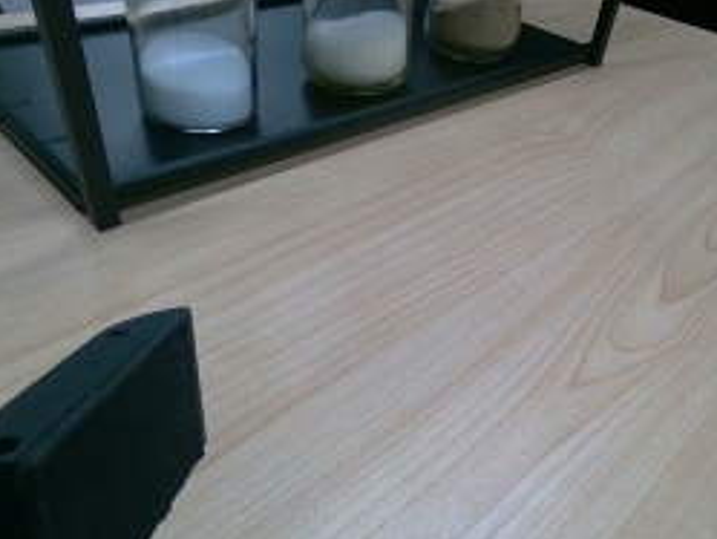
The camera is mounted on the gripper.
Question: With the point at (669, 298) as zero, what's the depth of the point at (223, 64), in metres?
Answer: Around 0.048 meters, I think.

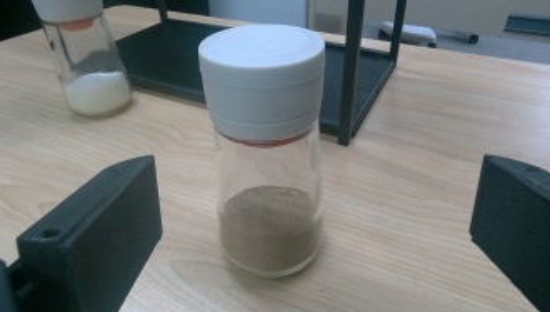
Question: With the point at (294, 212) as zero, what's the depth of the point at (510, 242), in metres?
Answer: Around -0.114 meters, I think.

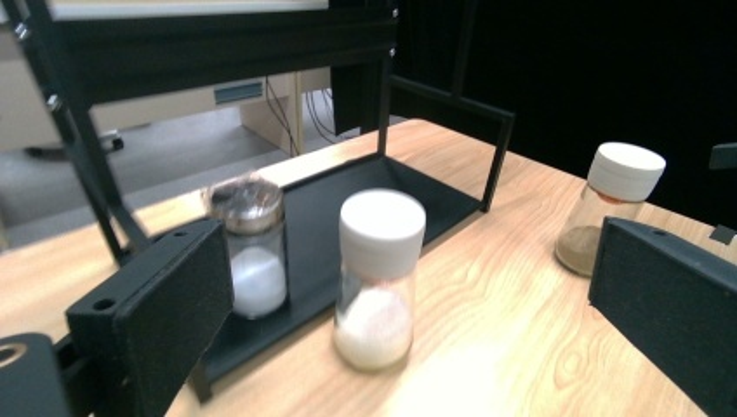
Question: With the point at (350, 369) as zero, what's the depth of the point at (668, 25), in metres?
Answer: Around 0.350 meters, I think.

